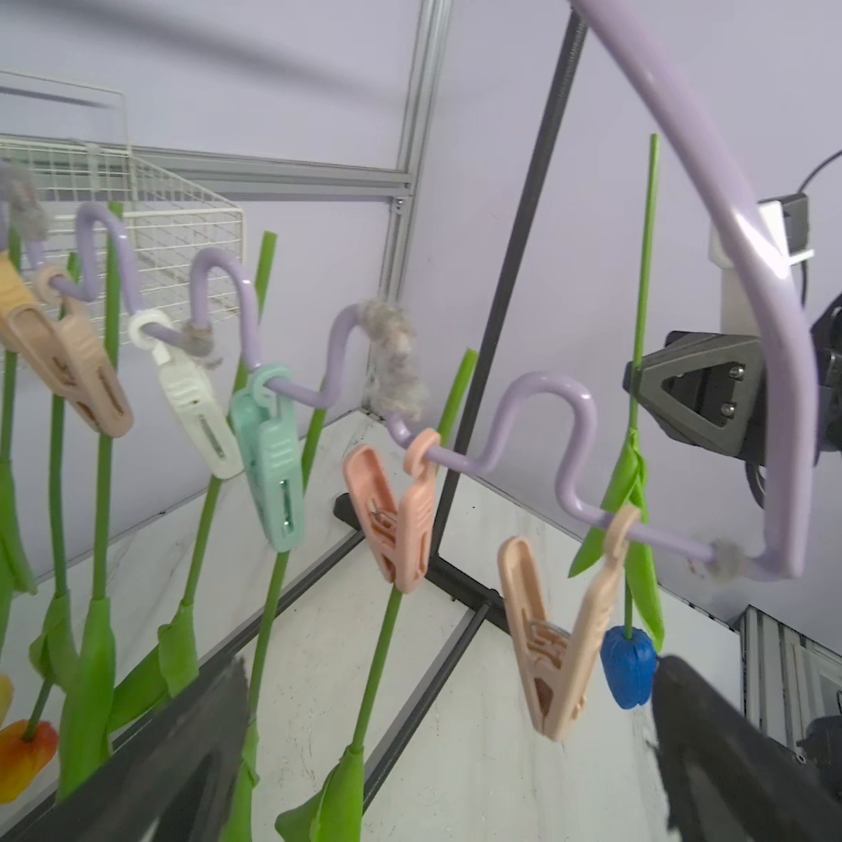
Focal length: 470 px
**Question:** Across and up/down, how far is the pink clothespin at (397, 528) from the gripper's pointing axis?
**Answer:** left by 2 centimeters, then down by 2 centimeters

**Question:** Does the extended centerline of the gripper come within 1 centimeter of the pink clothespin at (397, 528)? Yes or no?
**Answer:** no

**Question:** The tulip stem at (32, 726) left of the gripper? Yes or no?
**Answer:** yes

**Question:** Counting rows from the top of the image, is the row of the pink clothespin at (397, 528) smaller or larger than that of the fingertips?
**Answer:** smaller

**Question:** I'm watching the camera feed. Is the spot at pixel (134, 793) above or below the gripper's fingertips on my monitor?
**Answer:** below

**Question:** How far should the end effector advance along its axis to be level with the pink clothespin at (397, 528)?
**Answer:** 7 centimeters

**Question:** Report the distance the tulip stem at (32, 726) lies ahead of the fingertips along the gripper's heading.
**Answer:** 9 centimeters

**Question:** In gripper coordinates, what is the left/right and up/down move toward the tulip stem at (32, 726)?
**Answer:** left by 23 centimeters, then down by 17 centimeters

